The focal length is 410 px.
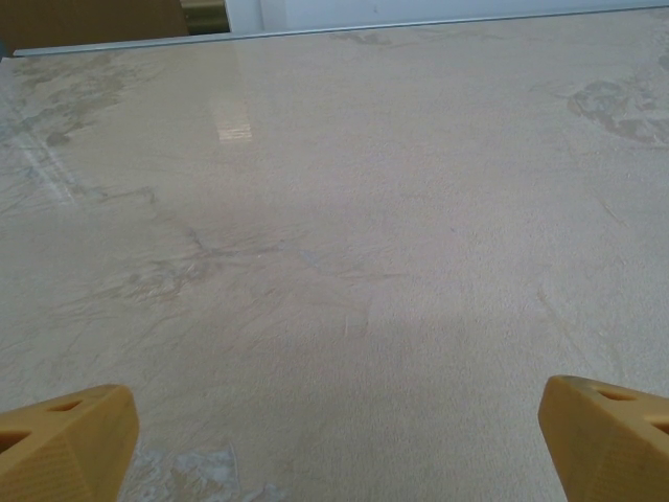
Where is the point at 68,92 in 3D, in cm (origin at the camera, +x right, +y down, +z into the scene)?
(-20.9, -12.4, 32.2)

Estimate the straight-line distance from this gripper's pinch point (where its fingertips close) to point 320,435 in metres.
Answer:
0.07

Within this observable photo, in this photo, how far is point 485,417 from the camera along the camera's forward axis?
156 mm

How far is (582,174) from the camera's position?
24.0cm

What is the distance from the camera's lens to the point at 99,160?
26.5 cm

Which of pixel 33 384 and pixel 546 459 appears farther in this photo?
pixel 33 384

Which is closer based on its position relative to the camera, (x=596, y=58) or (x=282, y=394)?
(x=282, y=394)

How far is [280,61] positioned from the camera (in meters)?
0.34

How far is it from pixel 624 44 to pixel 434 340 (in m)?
0.33

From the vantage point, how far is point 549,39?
1.139ft

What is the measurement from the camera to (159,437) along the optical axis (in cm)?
15.6

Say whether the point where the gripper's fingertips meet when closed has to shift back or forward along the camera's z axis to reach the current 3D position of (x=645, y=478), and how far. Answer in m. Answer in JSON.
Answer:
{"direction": "back", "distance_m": 0.032}

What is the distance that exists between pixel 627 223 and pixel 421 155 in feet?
0.39

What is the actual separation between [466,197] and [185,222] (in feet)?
0.52

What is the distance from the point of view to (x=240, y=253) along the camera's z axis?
211mm

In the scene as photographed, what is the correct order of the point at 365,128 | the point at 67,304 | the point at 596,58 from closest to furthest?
the point at 67,304 < the point at 365,128 < the point at 596,58

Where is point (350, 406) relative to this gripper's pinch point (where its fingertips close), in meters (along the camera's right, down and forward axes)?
(0.007, 0.028, 0.067)

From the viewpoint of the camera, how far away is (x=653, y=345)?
172 mm

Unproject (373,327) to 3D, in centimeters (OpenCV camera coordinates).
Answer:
(1.9, 3.5, 18.2)

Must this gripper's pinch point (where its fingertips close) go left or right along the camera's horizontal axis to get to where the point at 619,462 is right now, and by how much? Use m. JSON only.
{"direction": "right", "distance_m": 0.048}

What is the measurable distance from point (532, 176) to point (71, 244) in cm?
26.5

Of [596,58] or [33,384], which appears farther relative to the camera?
[596,58]

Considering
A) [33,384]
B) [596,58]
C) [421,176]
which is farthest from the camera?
[596,58]

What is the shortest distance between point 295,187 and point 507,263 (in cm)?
12.4

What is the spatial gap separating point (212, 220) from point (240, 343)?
0.08 metres

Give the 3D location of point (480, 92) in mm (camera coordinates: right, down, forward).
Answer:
(111, -115, 299)

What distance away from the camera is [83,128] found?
290 mm
